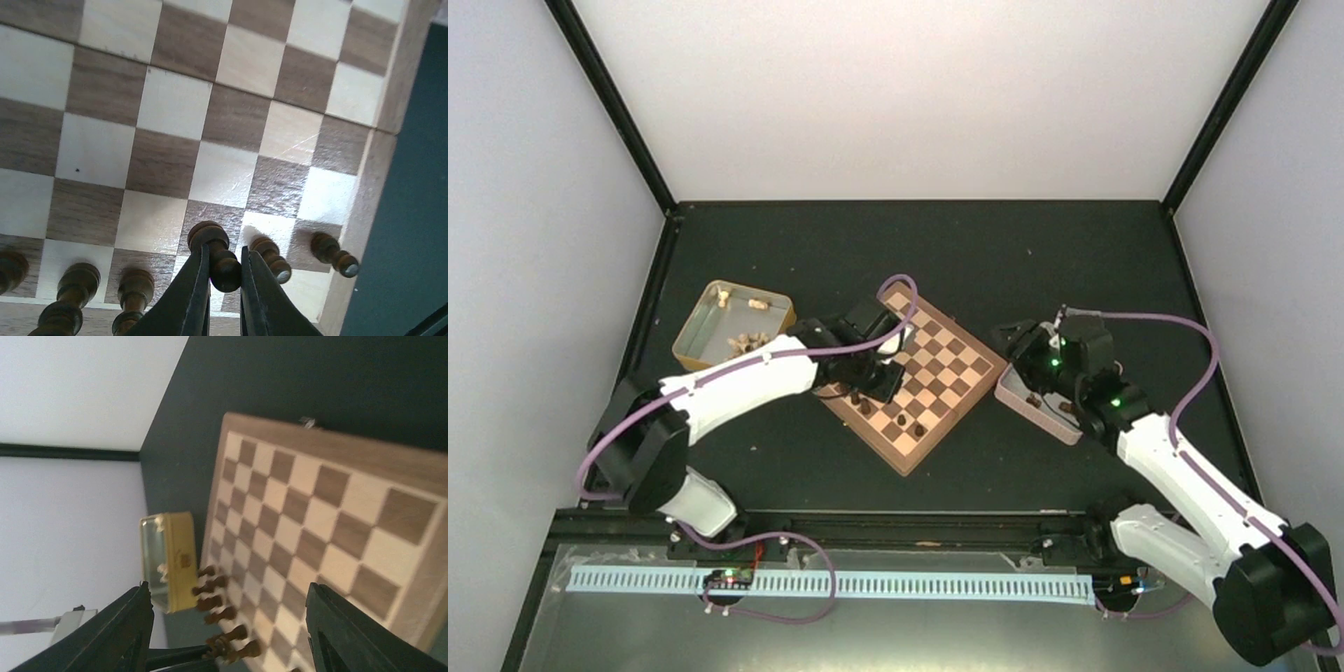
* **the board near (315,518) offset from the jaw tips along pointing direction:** 139 millimetres
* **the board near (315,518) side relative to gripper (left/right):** Right
